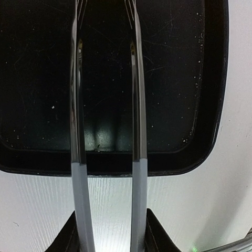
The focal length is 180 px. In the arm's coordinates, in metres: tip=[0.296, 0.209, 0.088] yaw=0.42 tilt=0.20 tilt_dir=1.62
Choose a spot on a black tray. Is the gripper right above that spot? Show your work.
Black tray: at (202, 78)
Where the gripper would land: (106, 154)
Offset right in the image ≈ 0.100 m
Offset up in the image ≈ 0.076 m
Image right, in the arm's axes = (cos(yaw), sin(yaw)) = (cos(0.42), sin(0.42)) = (0.913, 0.408)
Image up, in the arm's axes = (-sin(yaw), cos(yaw)) = (-0.408, 0.913)
Move = offset right * image right + offset up * image up = 0.100 * (0.913, 0.408) + 0.076 * (-0.408, 0.913) = (0.060, 0.110) m
New position = tip + move = (0.296, 0.209) + (0.060, 0.110) = (0.356, 0.319) m
Length of the move = sqrt(0.060^2 + 0.110^2) = 0.125 m
Lined up (within 0.02 m)? 0.125 >= 0.02, so no
